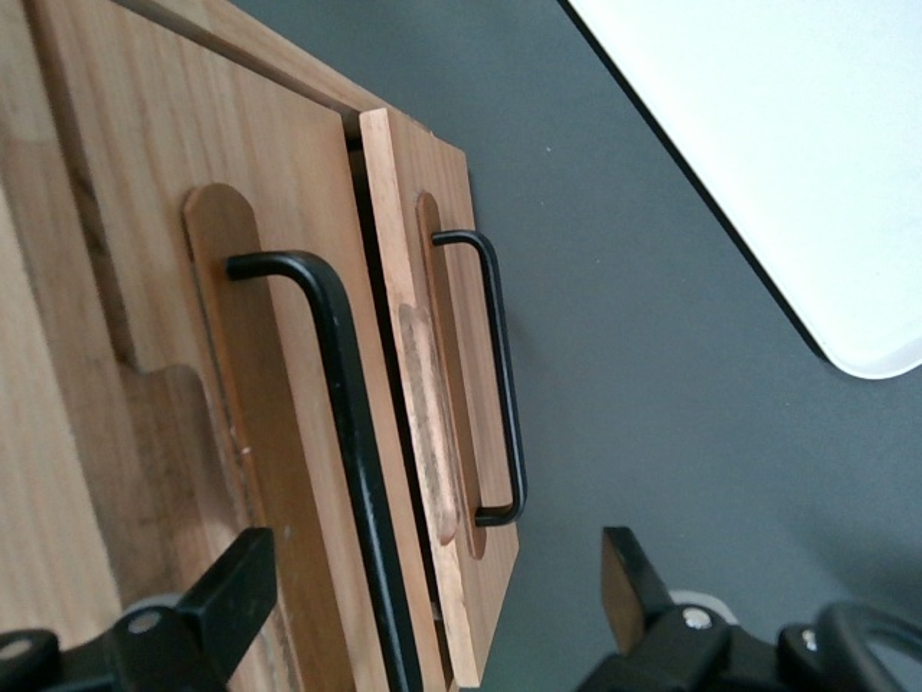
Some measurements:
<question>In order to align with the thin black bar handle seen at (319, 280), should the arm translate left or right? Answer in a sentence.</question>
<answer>With respect to the fingers, the thin black bar handle seen at (319, 280) is located on the left.</answer>
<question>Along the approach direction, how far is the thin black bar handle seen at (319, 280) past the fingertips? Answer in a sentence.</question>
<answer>For the fingertips to be even with the thin black bar handle seen at (319, 280), the arm must advance 0.7 cm.</answer>
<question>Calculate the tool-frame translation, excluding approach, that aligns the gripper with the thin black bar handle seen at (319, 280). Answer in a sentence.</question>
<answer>The sideways and vertical offset from the gripper's axis to the thin black bar handle seen at (319, 280) is 3.1 cm left and 7.1 cm up.</answer>
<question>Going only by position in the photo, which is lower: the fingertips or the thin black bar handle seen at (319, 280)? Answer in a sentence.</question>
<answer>The fingertips are lower in the photo.</answer>
